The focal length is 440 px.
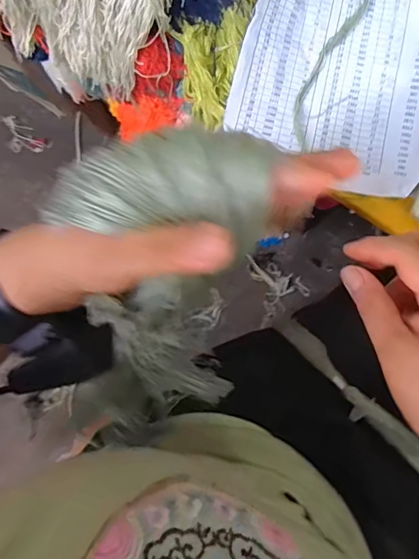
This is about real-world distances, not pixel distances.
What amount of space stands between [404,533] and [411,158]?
38.0cm

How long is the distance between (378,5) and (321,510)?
488 mm

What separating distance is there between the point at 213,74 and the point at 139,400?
0.350m

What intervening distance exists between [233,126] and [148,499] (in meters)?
0.316

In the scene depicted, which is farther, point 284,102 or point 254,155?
point 284,102

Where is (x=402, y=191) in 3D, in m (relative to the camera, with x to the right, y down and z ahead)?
(0.190, -0.087, 0.394)

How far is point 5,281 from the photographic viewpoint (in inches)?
10.62

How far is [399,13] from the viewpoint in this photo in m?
0.386

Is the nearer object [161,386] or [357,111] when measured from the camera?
[357,111]

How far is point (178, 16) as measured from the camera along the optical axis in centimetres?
39.8

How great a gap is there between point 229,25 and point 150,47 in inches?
3.18

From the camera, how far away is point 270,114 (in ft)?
1.373

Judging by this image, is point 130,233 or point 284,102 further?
point 284,102

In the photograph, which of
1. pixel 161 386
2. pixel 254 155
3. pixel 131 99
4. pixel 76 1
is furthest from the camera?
pixel 161 386

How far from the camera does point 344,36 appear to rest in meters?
0.401

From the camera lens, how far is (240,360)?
0.554 metres

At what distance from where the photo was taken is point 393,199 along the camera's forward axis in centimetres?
39.3

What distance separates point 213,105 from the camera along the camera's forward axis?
43.3cm

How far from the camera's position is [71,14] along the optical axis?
15.42 inches

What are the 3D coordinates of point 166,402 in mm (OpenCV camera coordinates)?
(-38, 119, 507)

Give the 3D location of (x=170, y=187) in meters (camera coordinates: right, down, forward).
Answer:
(-0.017, -0.044, 0.202)

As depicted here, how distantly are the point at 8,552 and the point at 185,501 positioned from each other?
8.0 centimetres

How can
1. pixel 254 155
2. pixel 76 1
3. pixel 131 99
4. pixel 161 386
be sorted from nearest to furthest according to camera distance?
pixel 254 155 → pixel 76 1 → pixel 131 99 → pixel 161 386
